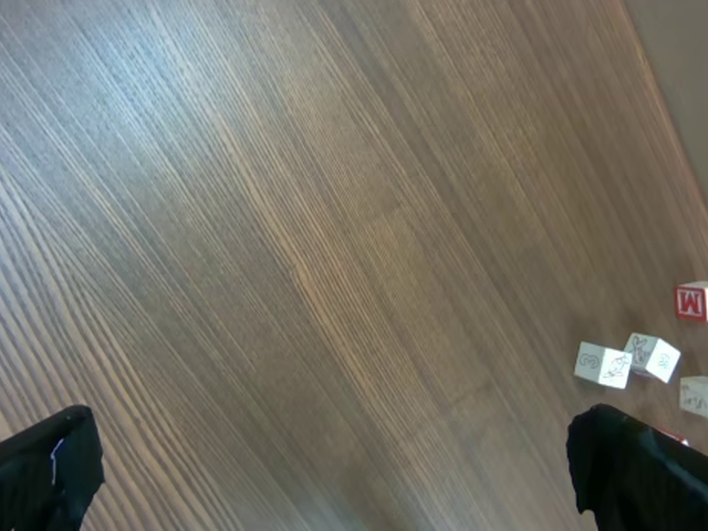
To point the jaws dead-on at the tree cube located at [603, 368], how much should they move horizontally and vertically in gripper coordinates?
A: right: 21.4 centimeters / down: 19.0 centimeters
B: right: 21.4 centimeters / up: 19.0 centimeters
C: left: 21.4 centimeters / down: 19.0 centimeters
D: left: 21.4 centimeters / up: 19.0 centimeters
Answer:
A
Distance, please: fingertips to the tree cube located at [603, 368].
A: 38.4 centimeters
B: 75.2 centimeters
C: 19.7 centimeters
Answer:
A
